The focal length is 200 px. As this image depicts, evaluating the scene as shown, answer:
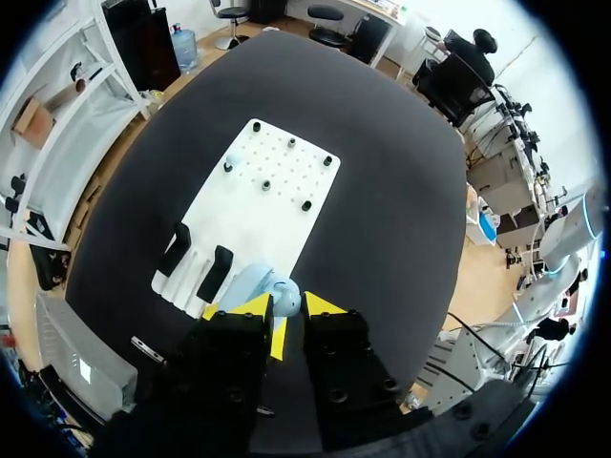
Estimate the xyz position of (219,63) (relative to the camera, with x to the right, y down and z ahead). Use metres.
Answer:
(-0.166, -0.356, 0.324)

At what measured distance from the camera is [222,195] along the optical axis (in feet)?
0.842

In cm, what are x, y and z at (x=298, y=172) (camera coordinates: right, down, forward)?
(0.7, -7.2, 28.3)

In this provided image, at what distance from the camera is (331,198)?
0.940 feet

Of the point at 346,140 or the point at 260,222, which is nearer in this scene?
the point at 260,222

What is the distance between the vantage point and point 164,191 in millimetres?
248

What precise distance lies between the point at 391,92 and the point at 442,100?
117.8 centimetres

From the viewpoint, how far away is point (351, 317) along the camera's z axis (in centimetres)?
8.3

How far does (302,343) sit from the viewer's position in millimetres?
234

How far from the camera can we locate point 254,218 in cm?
25.7

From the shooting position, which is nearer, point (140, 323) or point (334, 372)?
point (334, 372)

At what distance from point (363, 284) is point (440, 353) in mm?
514

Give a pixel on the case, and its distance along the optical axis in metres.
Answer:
(246, 284), 0.109 metres

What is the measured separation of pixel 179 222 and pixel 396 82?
610 millimetres

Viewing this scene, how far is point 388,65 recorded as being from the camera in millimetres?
1743

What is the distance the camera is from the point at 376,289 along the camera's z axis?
26.8cm

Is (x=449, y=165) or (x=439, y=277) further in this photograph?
(x=449, y=165)

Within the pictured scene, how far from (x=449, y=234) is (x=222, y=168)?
0.429 metres
